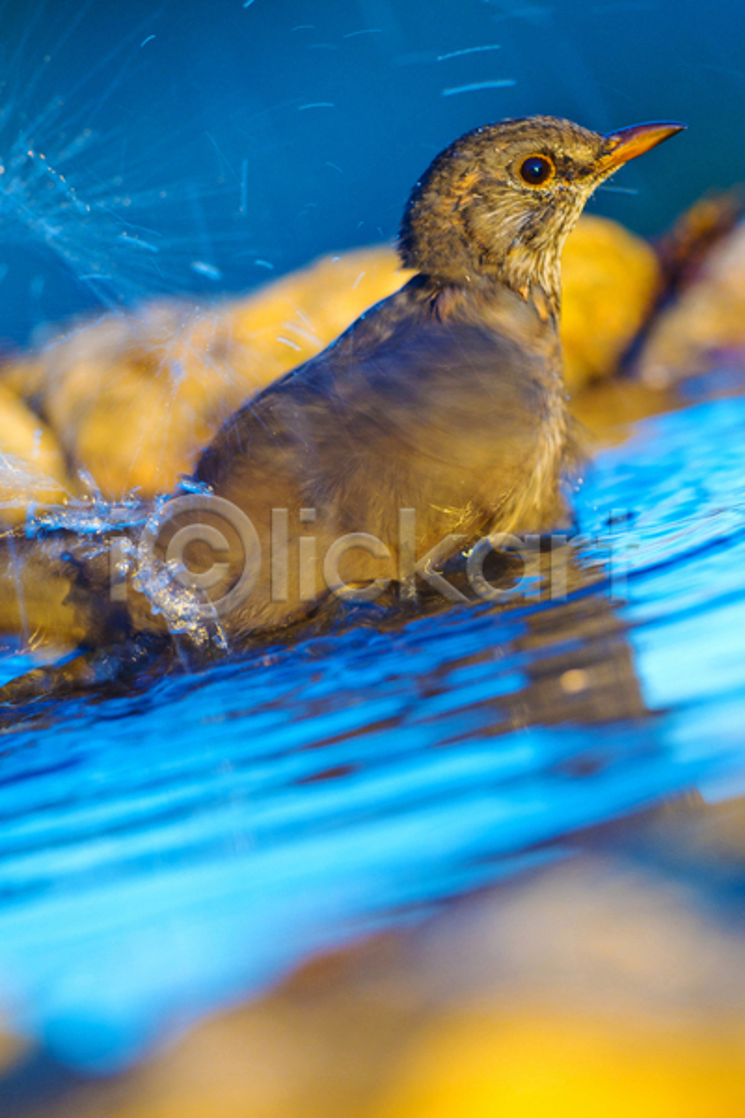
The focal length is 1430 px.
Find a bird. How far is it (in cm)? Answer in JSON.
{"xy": [431, 381], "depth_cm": 27.9}
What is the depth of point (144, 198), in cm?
29.8
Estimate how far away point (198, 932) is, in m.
0.178
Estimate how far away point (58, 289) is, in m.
0.290
